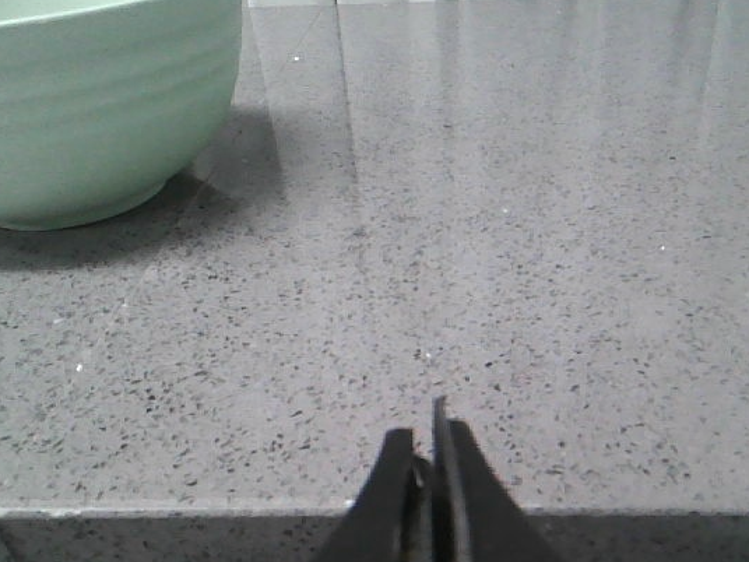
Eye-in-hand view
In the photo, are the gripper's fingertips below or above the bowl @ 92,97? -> Below
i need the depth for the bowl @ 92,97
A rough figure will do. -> 0.25 metres
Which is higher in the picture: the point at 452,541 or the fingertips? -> The fingertips
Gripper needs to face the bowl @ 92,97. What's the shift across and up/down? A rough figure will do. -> Left: 0.12 metres; up: 0.05 metres
